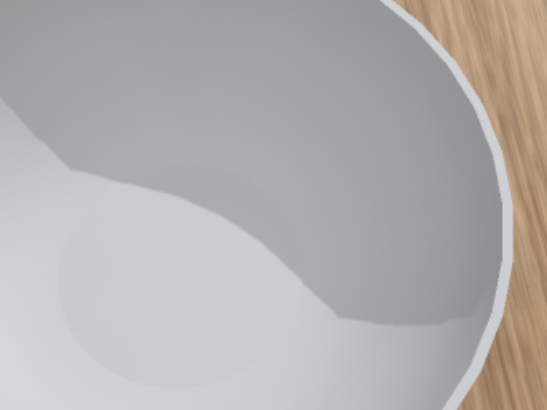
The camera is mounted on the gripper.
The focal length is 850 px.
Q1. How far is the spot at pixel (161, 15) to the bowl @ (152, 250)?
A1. 8.1 centimetres

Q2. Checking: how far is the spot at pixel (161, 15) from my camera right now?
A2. 29.9 centimetres

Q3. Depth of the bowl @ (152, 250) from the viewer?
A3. 28.8 centimetres

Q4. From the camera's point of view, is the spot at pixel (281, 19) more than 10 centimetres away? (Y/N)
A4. Y

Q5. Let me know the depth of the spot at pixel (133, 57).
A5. 30.3 centimetres

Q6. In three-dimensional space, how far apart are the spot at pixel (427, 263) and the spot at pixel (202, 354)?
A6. 7.7 centimetres

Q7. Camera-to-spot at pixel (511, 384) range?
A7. 27.0 centimetres

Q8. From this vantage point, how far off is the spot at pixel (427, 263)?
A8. 26.2 centimetres

